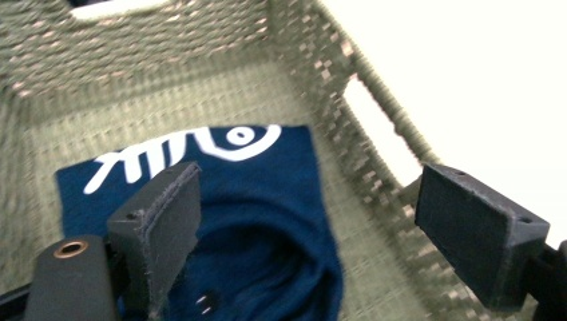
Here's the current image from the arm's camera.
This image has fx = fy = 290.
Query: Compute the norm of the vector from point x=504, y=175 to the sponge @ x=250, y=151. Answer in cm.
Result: no sponge in this image
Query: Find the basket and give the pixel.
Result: x=373, y=154
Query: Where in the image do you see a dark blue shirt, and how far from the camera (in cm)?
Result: x=268, y=221, 22.7 cm
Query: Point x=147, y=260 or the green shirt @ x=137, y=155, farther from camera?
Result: not found
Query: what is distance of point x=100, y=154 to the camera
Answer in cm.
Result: 26.6
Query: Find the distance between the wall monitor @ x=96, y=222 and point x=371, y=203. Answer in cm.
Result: wall monitor not found
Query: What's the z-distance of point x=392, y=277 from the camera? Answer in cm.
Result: 23.4
